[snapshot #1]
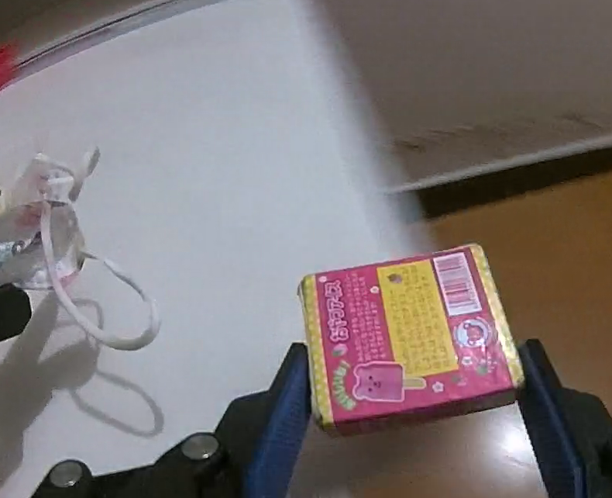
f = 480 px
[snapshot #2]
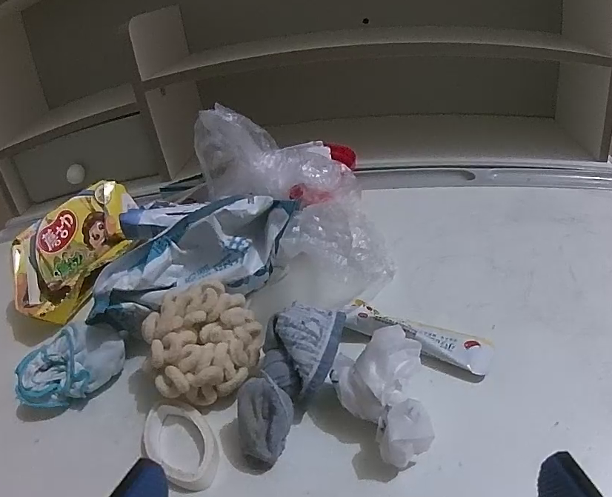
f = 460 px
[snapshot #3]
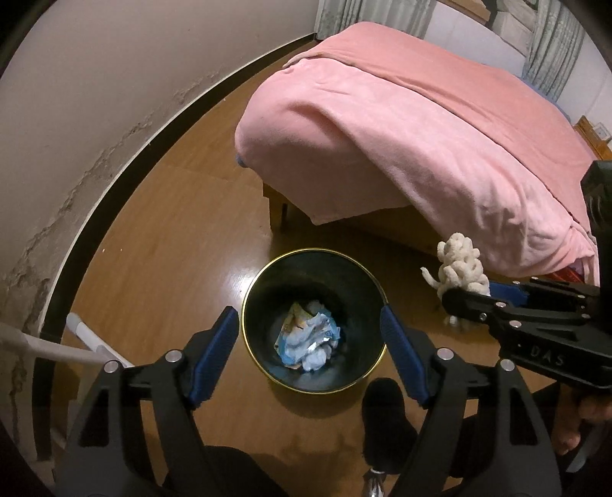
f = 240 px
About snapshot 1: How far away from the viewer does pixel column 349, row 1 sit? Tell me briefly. 639 millimeters.
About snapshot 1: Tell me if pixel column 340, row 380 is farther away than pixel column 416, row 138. No
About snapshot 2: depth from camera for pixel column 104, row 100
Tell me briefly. It's about 525 millimeters away.
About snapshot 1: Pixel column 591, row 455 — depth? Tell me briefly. Depth: 66 millimeters.
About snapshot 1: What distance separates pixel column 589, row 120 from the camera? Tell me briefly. Close to 884 millimeters.
